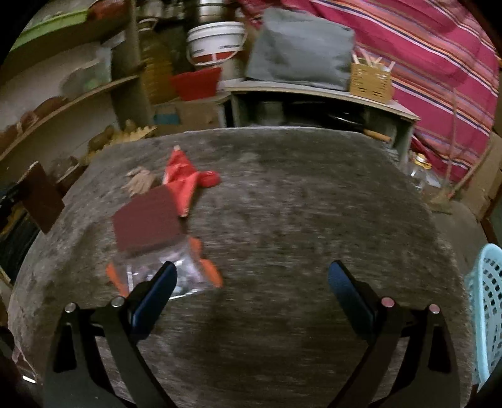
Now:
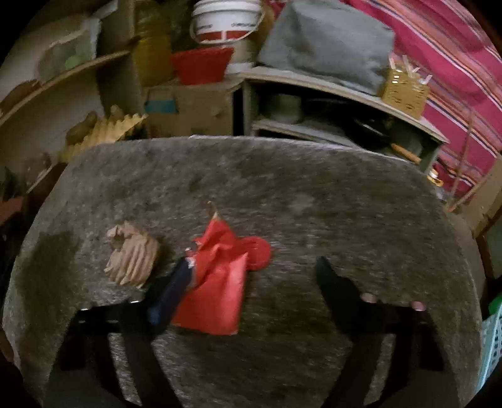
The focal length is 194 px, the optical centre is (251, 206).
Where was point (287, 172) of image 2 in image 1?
[242, 143]
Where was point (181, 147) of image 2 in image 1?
[176, 137]
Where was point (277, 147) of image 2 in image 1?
[240, 131]
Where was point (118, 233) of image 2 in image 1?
[132, 172]
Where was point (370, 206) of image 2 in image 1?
[302, 155]
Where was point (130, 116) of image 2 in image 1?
[142, 128]
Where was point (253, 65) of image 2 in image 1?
[241, 80]
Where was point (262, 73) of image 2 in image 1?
[245, 86]
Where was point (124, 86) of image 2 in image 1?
[136, 103]
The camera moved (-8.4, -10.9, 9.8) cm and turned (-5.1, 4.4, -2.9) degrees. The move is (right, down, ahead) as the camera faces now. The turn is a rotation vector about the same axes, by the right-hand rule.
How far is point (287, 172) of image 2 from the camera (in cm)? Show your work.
Same point in image 1: (242, 143)
Lens distortion: small
Corrected for the turn = (242, 143) rotated by (5.1, -4.4, 2.9) degrees = (230, 122)
Parallax in x = 230 - 287 = -57 px
Pixels from centre = 230 - 251 = -21 px
Depth = (focal length × move right - pixels from centre × move ahead) / parallax = (194 × (-8.4) - (-21) × 9.8) / (-57) = (-1629.6 - (-205.8)) / (-57) = -1423.8 / (-57) = 25.0 cm
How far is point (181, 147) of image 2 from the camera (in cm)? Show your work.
Same point in image 1: (176, 137)
Lens distortion: too large to triangulate
Depth ≈ 26.5 cm
